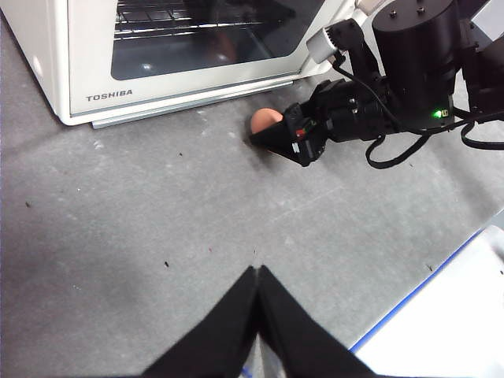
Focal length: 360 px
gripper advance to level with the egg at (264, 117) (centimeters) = 32.3
